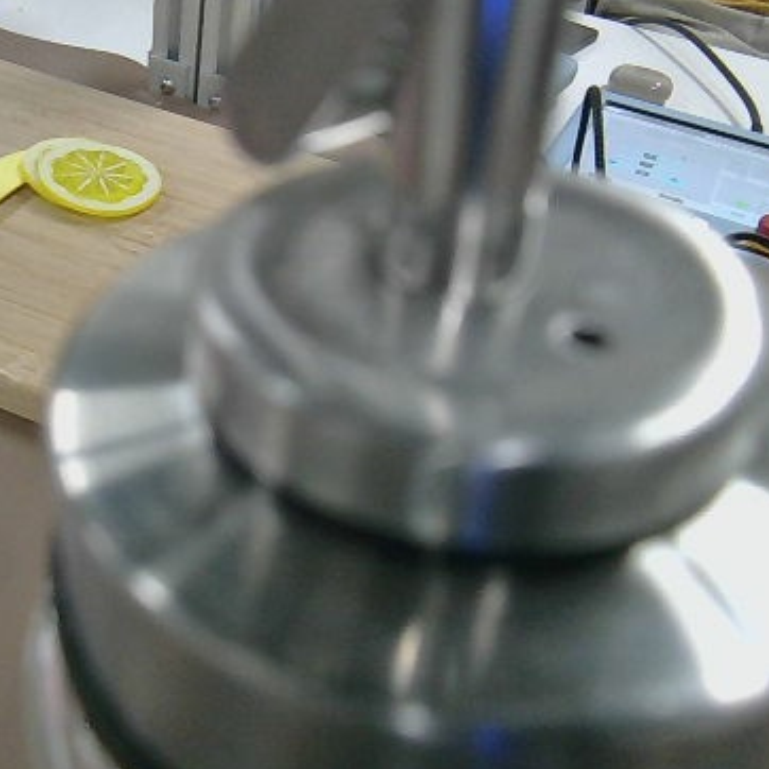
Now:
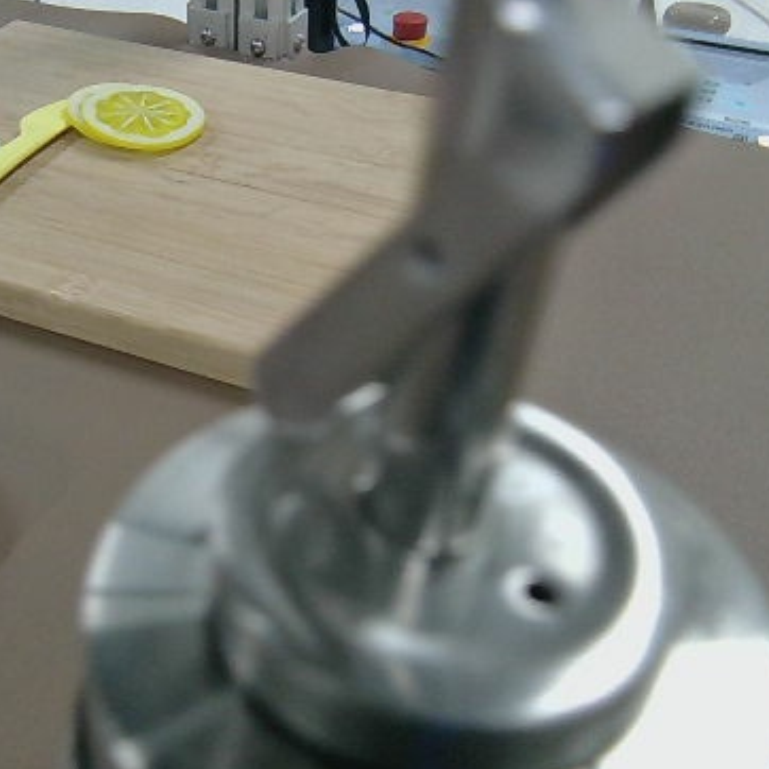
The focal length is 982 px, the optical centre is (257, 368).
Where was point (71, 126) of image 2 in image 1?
[26, 183]
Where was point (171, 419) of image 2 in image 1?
hidden
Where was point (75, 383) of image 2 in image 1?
[19, 467]
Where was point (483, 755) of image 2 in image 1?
moved
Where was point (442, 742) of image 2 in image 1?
moved
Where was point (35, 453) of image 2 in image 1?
out of view
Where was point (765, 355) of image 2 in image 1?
hidden
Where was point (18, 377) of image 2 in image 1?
out of view
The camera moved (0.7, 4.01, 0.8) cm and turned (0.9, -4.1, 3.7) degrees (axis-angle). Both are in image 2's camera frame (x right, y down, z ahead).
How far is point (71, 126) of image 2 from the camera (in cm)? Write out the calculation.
Match in image 1: (26, 183)
Lens distortion: small
Corrected for the turn = (26, 183) rotated by (-0.9, 4.1, -3.7) degrees = (89, 214)
Shift in y = 214 - 126 = 88 px
Pixels from centre = 214 - 368 = -154 px
Depth = (focal length * move down - pixels from centre * move ahead) / shift = (982 * 4.01 - (-154) * 0.8) / 88 = (3937.82 - (-123.2)) / 88 = 4061.02 / 88 = 46.1 cm
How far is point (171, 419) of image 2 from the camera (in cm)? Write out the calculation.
Match in image 1: hidden, so can't triangulate
Depth: about 33.3 cm
